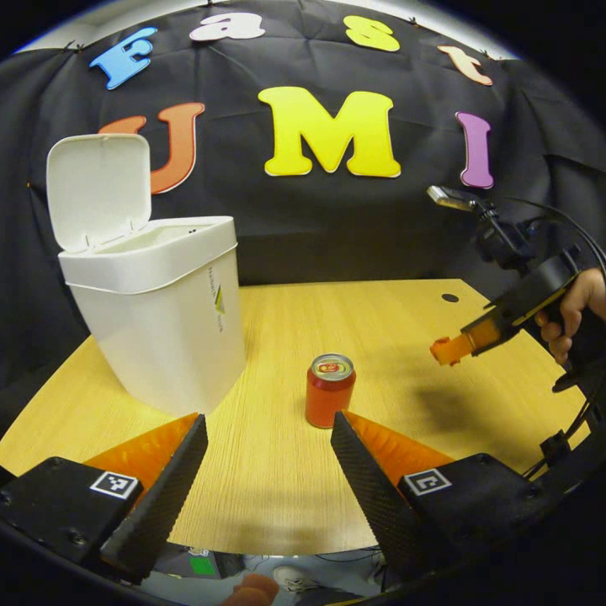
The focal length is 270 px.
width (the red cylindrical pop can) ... 0.057 m.
